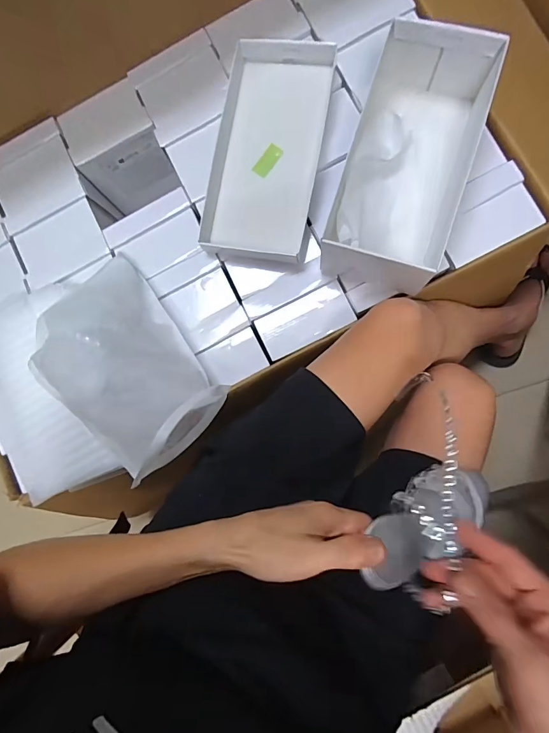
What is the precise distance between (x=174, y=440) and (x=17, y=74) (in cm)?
91.7

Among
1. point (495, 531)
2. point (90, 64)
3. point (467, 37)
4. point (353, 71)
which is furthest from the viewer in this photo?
point (90, 64)

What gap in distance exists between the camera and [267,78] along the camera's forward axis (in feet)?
1.830

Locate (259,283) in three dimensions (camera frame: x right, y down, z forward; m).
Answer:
(-0.024, -0.130, 0.602)

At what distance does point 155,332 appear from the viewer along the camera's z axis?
1.685ft

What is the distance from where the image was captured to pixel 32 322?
549mm

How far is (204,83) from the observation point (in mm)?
605

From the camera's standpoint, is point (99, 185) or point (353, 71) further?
point (99, 185)

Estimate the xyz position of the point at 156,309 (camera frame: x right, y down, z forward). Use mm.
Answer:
(-166, -80, 537)

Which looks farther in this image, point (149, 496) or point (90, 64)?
point (90, 64)

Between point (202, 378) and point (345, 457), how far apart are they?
8.35 inches

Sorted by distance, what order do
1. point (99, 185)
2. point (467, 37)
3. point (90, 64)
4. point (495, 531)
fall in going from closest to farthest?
point (467, 37) → point (99, 185) → point (495, 531) → point (90, 64)

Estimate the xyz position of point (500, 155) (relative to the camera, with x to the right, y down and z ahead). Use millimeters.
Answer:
(312, -292, 528)

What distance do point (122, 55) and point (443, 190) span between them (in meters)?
1.002

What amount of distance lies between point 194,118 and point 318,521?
0.622 metres

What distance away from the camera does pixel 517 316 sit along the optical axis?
69.9cm

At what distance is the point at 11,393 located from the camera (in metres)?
0.557

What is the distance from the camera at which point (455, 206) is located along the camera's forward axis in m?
0.531

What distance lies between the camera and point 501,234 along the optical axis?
52.1 centimetres

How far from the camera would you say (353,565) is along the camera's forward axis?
275mm

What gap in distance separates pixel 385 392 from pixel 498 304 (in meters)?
0.375

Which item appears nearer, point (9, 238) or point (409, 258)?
point (409, 258)

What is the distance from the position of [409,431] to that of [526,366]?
1.563 ft
